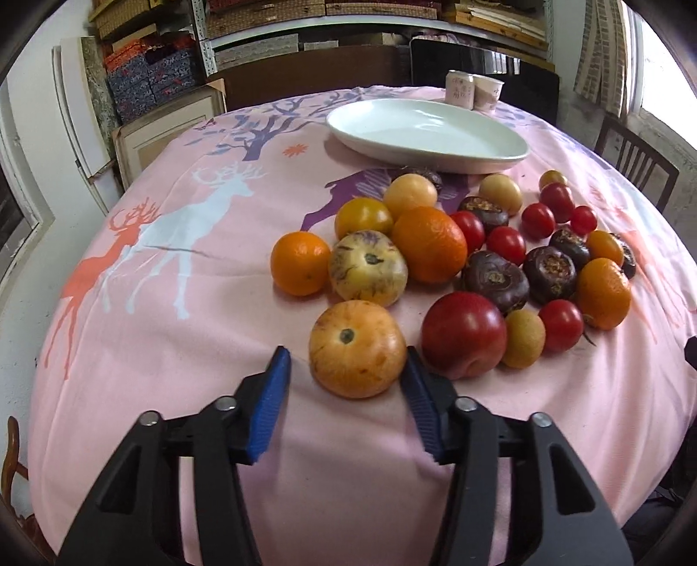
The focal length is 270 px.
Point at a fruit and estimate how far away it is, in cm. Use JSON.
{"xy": [356, 342], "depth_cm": 10.6}
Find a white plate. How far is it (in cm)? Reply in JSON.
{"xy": [439, 136], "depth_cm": 30.6}
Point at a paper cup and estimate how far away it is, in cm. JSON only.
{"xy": [487, 89], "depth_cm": 39.8}
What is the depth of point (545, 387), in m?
0.10
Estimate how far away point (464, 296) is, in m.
0.11
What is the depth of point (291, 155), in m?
0.30
